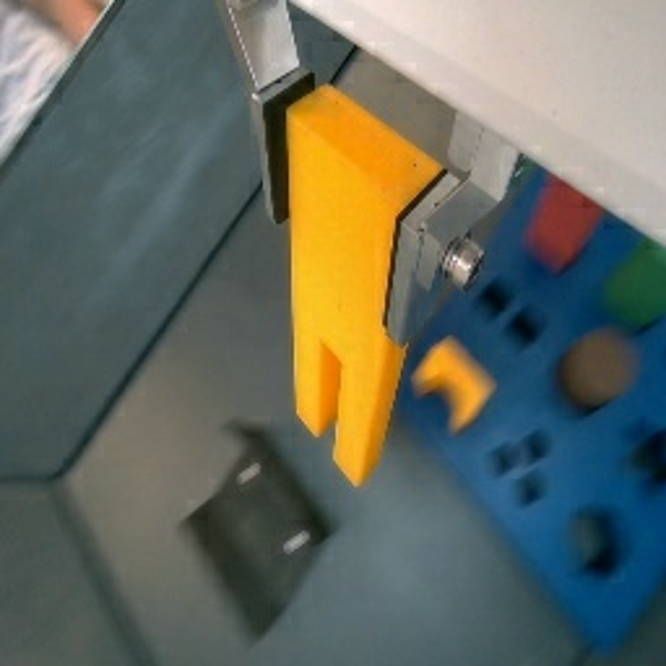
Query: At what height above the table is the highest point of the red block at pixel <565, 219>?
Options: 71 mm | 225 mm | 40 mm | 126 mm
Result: 126 mm
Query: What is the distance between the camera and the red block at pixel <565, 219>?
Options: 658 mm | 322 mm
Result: 322 mm
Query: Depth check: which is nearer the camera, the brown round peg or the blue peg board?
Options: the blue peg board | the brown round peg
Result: the brown round peg
